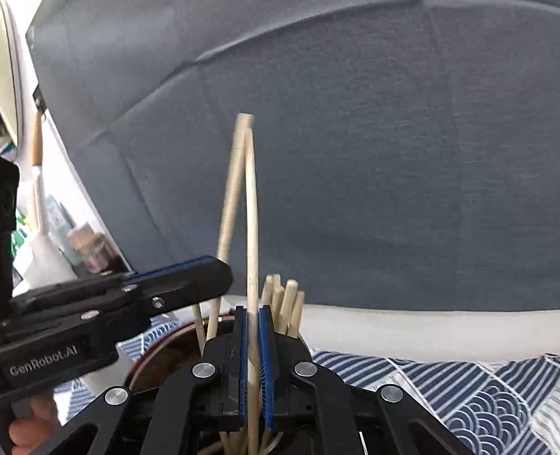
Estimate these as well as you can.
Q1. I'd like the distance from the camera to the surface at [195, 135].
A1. 27 cm

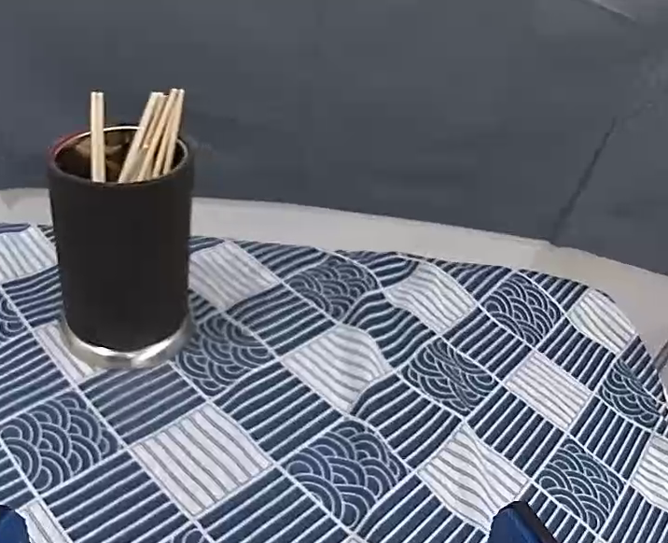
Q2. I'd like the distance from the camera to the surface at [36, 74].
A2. 52 cm

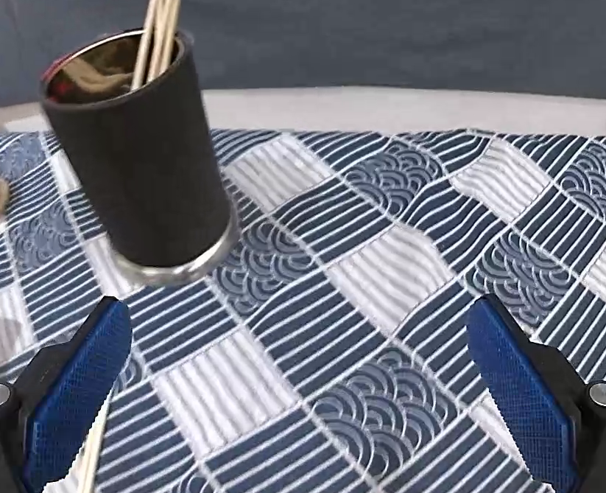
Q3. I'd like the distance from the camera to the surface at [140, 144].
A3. 25 cm

